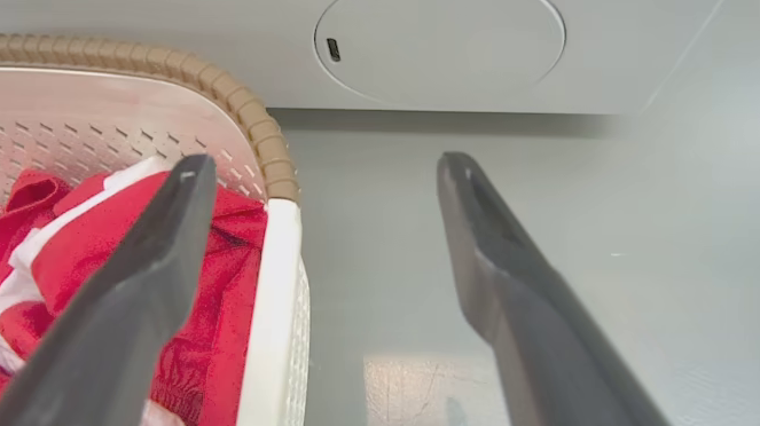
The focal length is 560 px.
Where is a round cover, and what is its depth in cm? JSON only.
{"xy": [438, 37], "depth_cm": 28.4}
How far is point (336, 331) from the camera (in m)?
0.308
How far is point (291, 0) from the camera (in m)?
0.265
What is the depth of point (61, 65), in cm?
24.6
